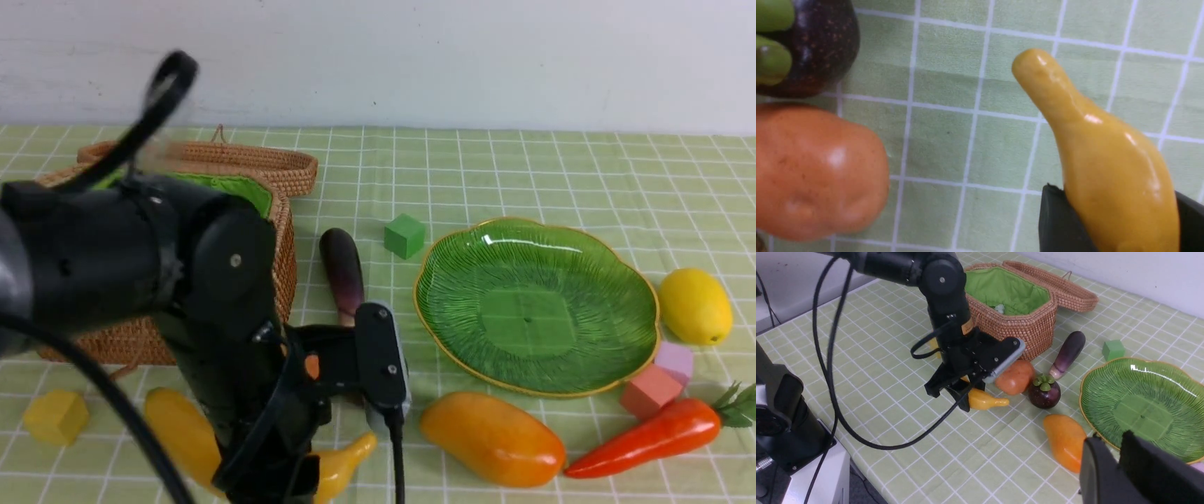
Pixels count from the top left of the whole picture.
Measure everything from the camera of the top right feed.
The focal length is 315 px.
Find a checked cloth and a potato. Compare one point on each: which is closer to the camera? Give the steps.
Checked cloth: at (972, 147), depth ≈ 19.9 cm
Potato: at (815, 172), depth ≈ 13.9 cm
Comparison: 13.9 < 19.9
Answer: potato
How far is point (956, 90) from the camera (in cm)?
19.1
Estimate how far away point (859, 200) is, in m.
0.151
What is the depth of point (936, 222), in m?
0.209
